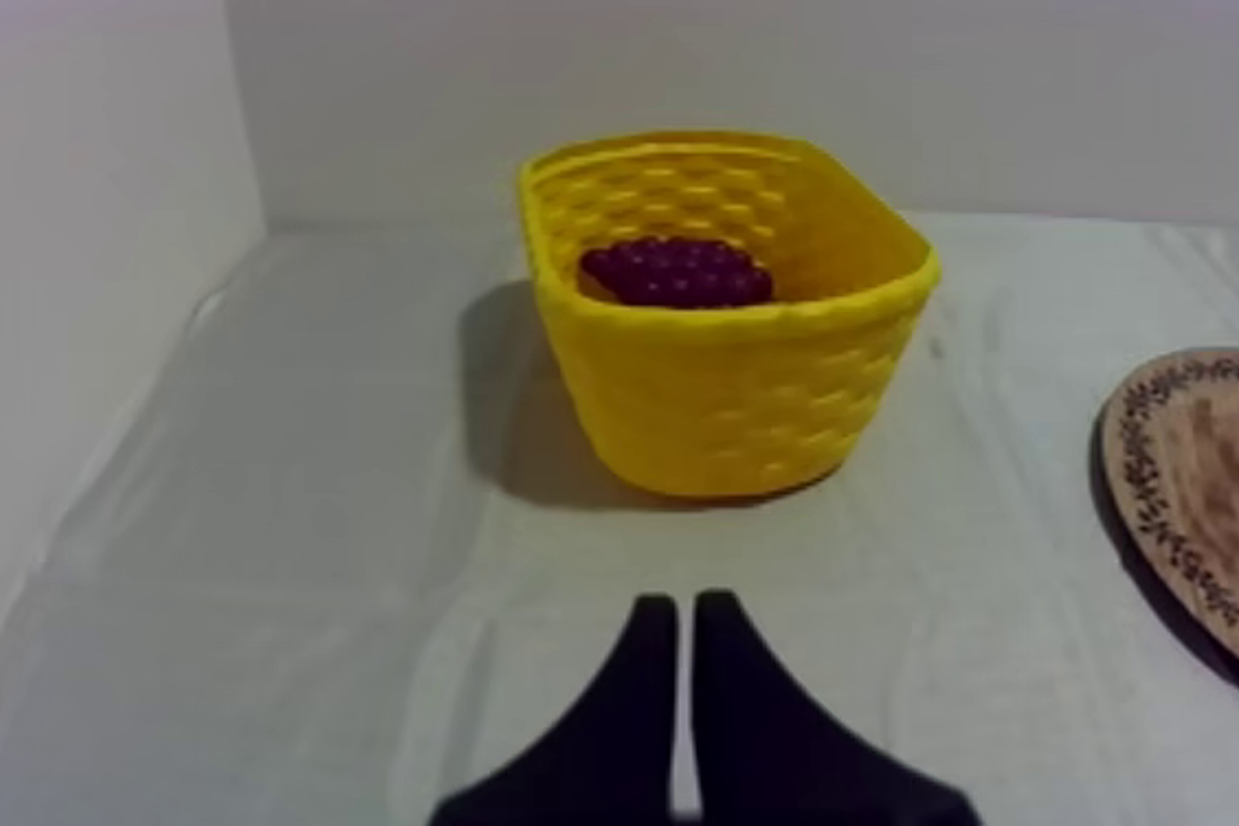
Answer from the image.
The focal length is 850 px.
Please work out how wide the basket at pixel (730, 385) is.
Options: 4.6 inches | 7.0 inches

7.0 inches

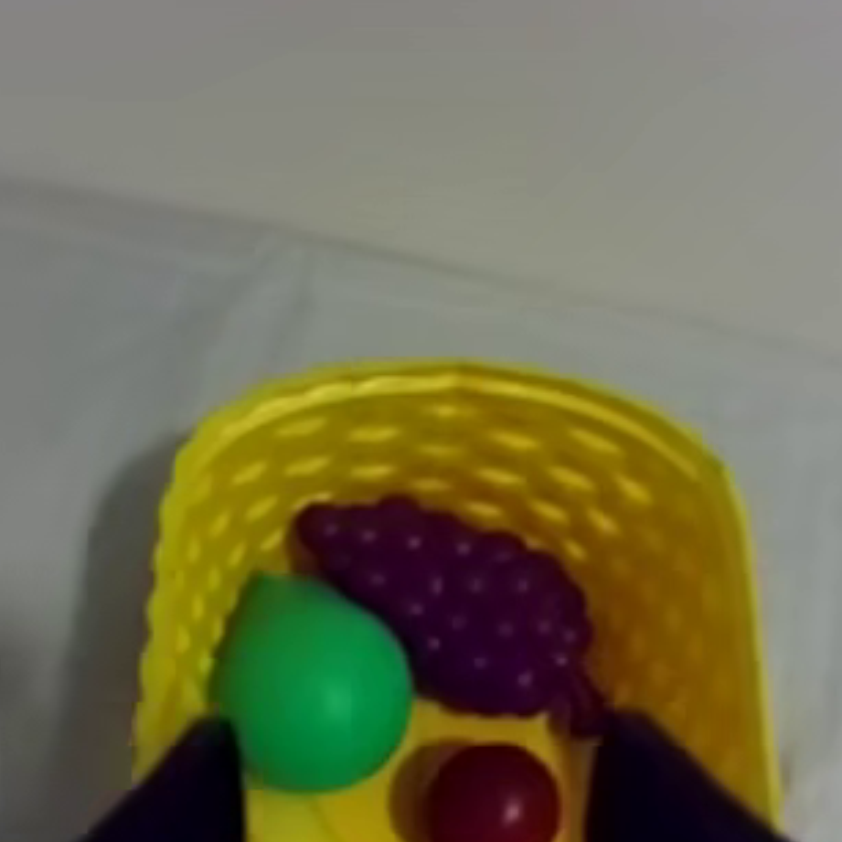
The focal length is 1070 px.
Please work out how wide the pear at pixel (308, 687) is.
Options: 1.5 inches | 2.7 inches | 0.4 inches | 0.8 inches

2.7 inches

